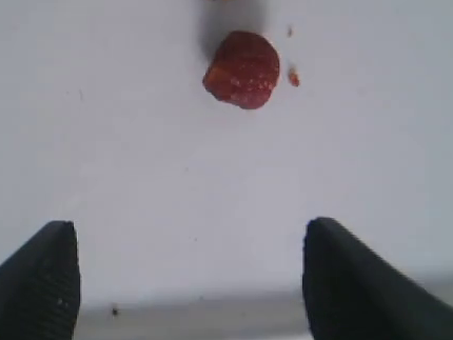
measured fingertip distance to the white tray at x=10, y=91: 106 mm.
